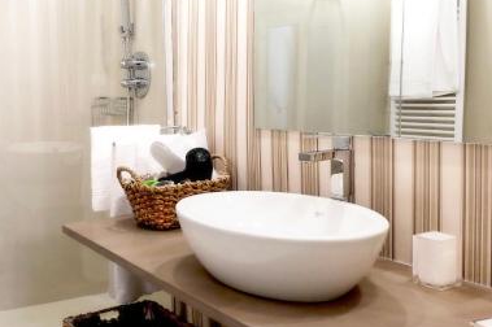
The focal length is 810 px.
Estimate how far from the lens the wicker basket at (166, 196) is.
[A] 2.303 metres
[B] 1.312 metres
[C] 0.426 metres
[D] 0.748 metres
A
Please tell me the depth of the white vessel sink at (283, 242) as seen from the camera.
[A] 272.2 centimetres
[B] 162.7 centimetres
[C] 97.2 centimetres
B
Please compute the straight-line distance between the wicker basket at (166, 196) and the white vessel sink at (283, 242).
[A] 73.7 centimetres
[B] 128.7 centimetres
A
